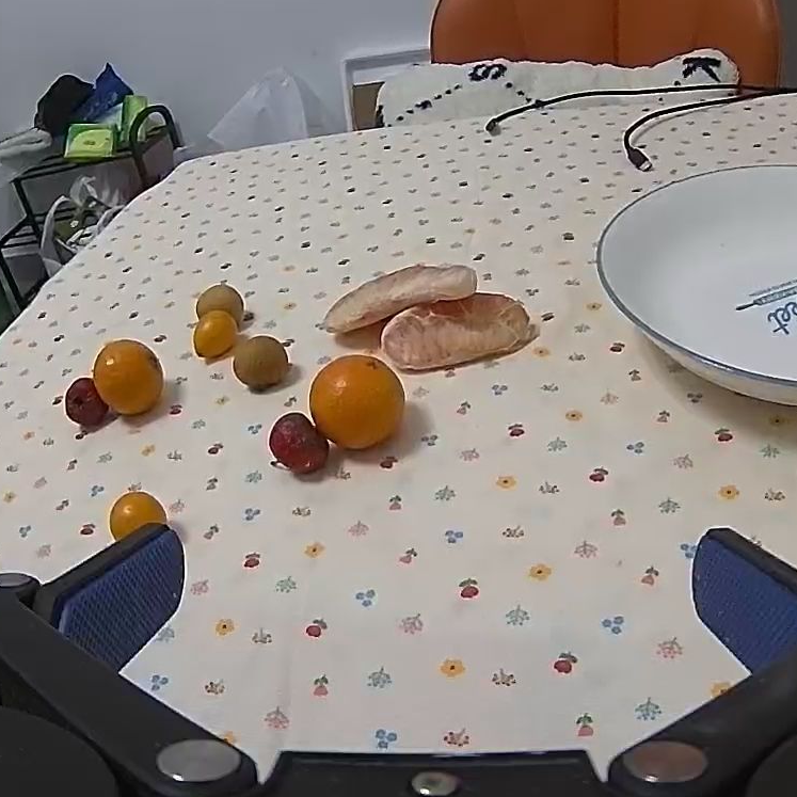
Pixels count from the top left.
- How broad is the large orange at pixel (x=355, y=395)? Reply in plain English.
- 4.1 cm
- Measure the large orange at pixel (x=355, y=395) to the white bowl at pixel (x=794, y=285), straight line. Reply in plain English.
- ~23.4 cm
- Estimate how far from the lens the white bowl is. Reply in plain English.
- It's roughly 38.9 cm from the lens.
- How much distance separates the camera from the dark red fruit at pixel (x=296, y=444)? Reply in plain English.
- It's 33.5 cm away.
